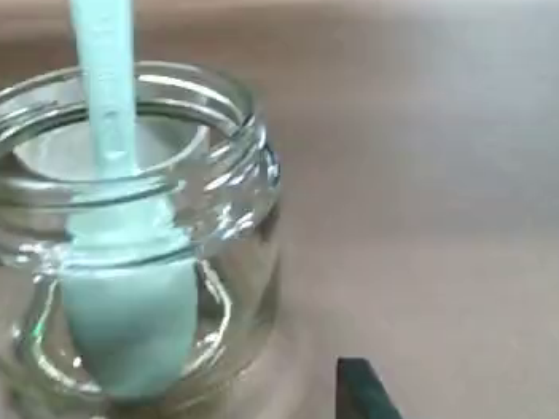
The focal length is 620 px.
The along-axis distance from the fingertips to the green IKEA spoon @ column 110, row 168 works out to 14 mm.
For a straight-on approach to the green IKEA spoon @ column 110, row 168, shift the end effector 13 mm to the left and 50 mm up.
